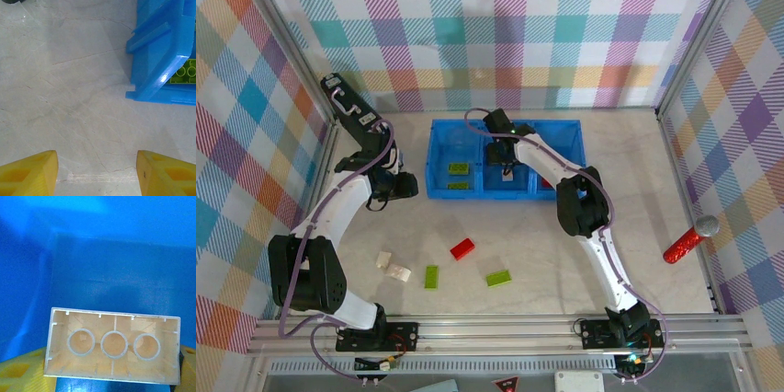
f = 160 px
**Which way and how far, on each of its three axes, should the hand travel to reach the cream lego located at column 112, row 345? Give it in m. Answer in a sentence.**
Shift 0.000 meters left, 0.019 meters up and 0.012 meters back.

